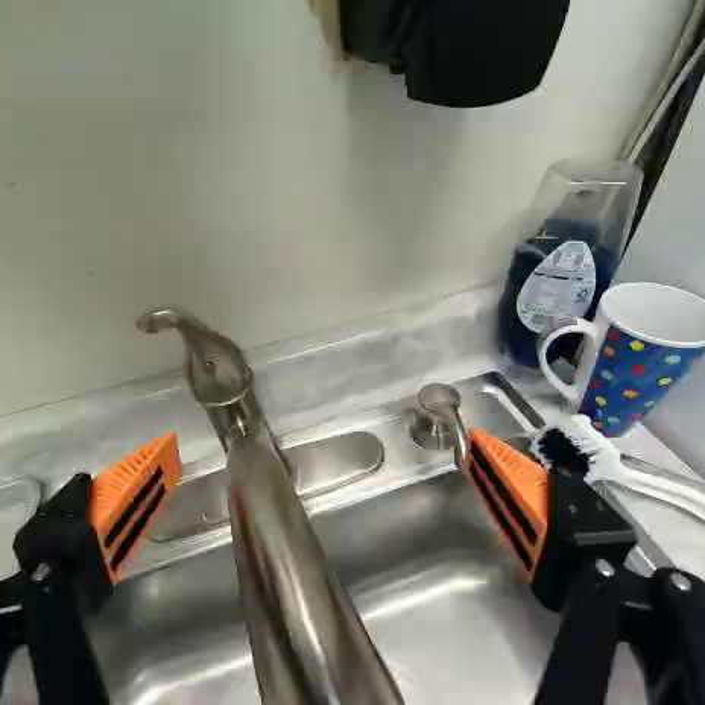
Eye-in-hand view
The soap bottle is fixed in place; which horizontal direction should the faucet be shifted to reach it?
Right.
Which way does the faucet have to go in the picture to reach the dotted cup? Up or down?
Up.
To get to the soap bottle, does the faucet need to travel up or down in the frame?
Up.
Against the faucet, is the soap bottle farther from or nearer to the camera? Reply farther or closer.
Farther.
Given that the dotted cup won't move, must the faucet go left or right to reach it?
Right.
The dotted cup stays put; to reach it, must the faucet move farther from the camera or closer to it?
Farther.
